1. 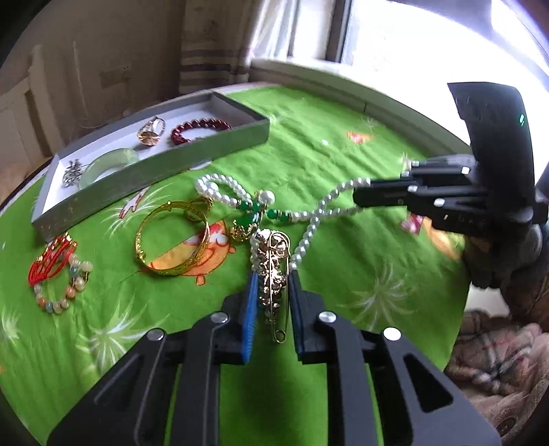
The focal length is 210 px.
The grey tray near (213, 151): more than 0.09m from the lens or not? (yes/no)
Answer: yes
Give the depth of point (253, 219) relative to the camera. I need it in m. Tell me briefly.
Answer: The range from the camera to point (253, 219) is 0.154m.
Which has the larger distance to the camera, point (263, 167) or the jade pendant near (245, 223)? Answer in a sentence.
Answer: Comparing the jade pendant near (245, 223) and point (263, 167), the more distant object is point (263, 167).
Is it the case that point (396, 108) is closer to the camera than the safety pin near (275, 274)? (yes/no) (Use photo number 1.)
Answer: no
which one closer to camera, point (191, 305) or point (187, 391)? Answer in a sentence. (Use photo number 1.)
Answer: Of point (191, 305) and point (187, 391), nearest the camera position is point (187, 391).
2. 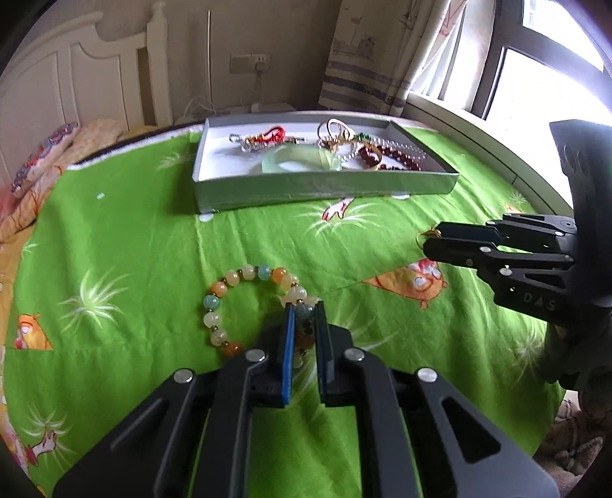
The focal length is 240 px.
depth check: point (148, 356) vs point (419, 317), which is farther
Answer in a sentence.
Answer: From the camera's viewpoint, the farther of point (148, 356) and point (419, 317) is point (419, 317).
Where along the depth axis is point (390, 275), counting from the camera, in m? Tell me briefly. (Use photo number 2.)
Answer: The range from the camera to point (390, 275) is 0.160m.
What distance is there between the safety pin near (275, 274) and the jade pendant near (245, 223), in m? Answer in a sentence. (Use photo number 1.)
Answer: The jade pendant near (245, 223) lies at a distance from the safety pin near (275, 274) of about 0.048m.
